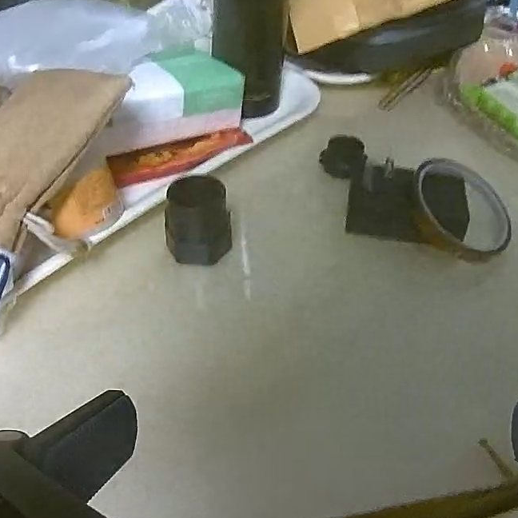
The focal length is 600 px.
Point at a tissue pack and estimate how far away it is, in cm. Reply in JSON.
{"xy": [179, 93], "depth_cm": 42.9}
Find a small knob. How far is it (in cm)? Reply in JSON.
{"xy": [340, 155], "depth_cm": 46.5}
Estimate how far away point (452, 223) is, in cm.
41.1
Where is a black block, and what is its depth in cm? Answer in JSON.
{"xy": [380, 209], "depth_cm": 41.0}
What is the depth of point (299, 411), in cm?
31.9
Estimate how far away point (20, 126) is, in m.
0.333
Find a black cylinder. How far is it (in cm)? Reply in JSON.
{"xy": [199, 231], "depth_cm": 37.0}
